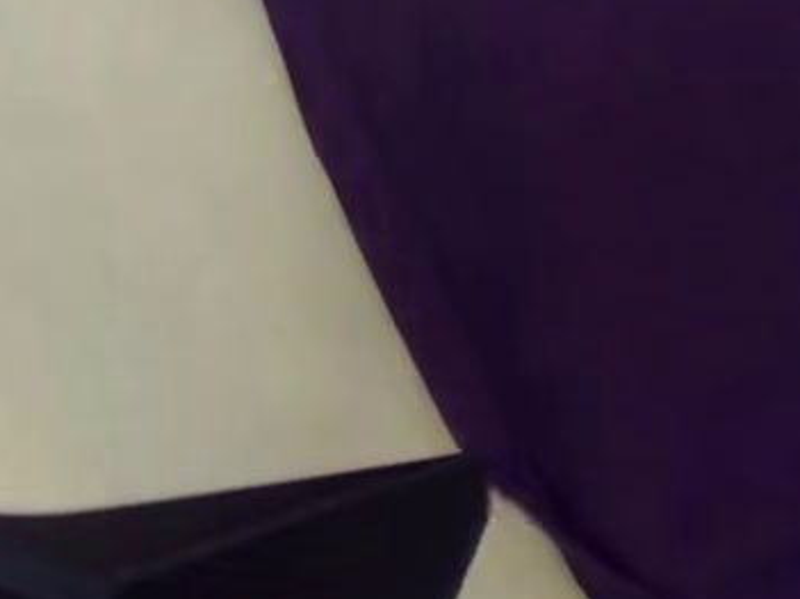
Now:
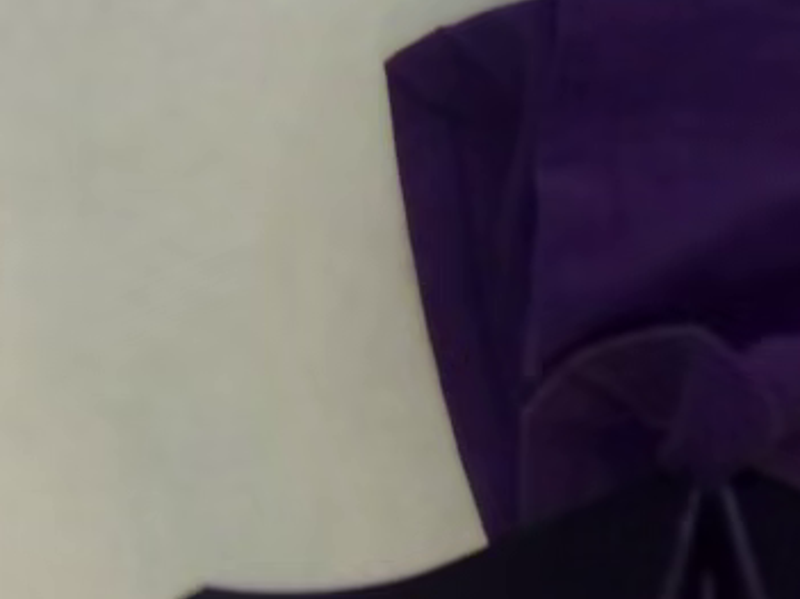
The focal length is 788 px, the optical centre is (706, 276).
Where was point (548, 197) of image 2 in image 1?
out of view
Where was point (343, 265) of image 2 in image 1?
out of view
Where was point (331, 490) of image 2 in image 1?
out of view
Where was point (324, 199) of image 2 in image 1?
out of view
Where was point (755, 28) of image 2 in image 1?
out of view
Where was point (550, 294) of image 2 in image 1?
out of view
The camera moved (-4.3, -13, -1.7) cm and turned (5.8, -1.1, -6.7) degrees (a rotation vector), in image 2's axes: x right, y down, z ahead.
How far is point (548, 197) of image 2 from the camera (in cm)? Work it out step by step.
In image 1: out of view, so can't triangulate
Depth by eye ≈ 19.0 cm
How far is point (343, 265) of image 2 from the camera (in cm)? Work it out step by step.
In image 1: out of view, so can't triangulate
Depth by eye ≈ 18.5 cm
